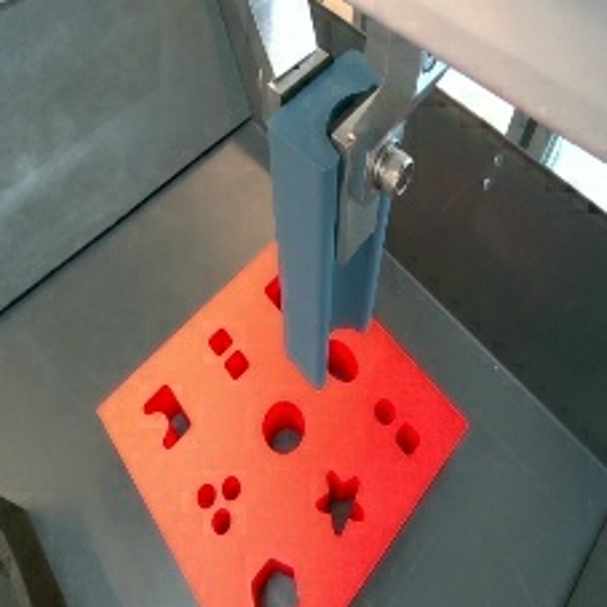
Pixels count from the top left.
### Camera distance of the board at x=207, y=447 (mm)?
~347 millimeters

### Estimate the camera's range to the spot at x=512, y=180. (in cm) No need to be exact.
~33 centimeters

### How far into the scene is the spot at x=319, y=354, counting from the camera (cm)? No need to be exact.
~17 centimeters

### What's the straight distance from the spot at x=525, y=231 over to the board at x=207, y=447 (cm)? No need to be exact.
~30 centimeters

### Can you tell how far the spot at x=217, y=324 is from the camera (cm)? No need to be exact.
~40 centimeters

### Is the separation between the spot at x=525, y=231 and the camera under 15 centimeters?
No

